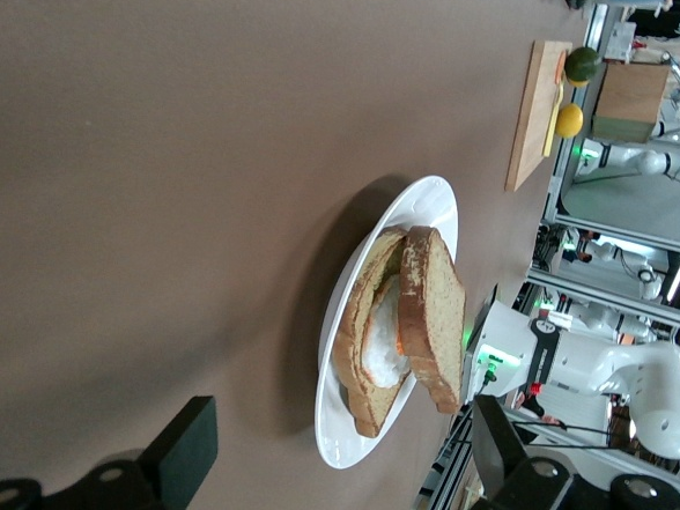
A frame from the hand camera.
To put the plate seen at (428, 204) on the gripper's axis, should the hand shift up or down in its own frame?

up

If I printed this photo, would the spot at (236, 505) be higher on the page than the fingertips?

no

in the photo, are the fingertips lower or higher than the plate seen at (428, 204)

lower

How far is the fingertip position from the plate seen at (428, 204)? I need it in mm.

215

